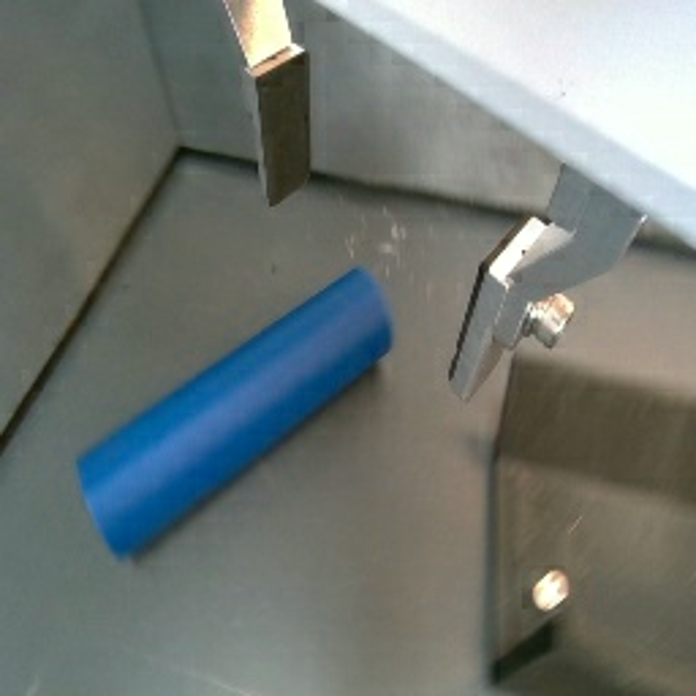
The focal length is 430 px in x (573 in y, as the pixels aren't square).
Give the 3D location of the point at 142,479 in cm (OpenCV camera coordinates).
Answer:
(-8.4, 4.1, 18.0)

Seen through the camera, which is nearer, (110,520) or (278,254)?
(110,520)

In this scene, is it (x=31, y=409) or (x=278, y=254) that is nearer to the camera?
(x=31, y=409)

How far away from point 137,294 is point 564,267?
9.89 inches

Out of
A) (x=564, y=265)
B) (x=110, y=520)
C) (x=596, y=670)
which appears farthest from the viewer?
(x=110, y=520)

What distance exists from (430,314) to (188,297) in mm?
153

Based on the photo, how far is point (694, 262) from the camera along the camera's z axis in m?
0.284

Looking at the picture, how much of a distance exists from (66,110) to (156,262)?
0.292ft

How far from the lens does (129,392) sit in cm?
23.8

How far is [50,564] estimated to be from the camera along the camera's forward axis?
0.640 ft

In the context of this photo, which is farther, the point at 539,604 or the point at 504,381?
the point at 504,381

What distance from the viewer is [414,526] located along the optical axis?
0.669 feet

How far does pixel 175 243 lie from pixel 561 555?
0.881 feet

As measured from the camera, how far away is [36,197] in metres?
0.248

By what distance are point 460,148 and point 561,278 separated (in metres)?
0.219

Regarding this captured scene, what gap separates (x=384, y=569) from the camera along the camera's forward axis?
19.5 centimetres

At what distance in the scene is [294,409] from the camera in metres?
0.206

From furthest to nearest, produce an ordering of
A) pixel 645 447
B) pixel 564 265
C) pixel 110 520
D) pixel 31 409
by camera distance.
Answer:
pixel 31 409
pixel 645 447
pixel 110 520
pixel 564 265

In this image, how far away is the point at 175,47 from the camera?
326mm

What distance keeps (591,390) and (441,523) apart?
8.5 cm

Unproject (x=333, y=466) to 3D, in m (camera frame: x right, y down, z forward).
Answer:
(-0.003, 0.044, 0.218)

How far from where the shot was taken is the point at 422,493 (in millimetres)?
211

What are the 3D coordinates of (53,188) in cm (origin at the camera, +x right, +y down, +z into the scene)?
(-17.4, -7.4, 25.6)
